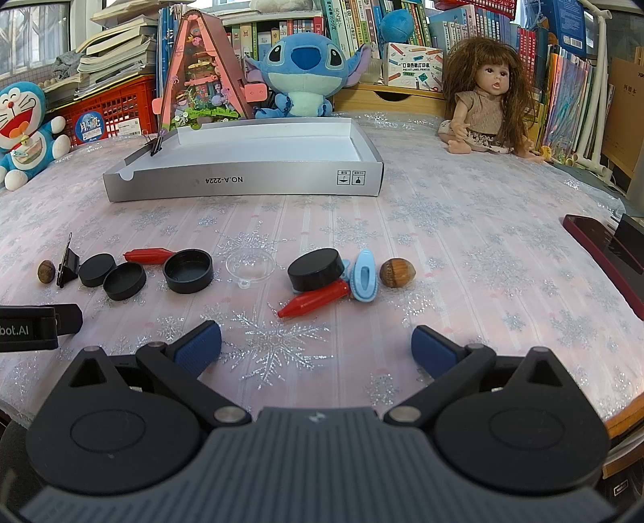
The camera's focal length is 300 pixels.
- The surface at (519, 67) is how far from the camera?
- The surface at (519, 67) is at a depth of 372 mm.
- What depth does the camera see the surface at (135, 43) at?
- Along the camera's viewing axis, the surface at (135, 43) is 412 mm out.
- how far the surface at (167, 80) from the surface at (135, 43)
- In the real scene, the surface at (167, 80) and the surface at (135, 43) are separated by 177 mm, point to point.
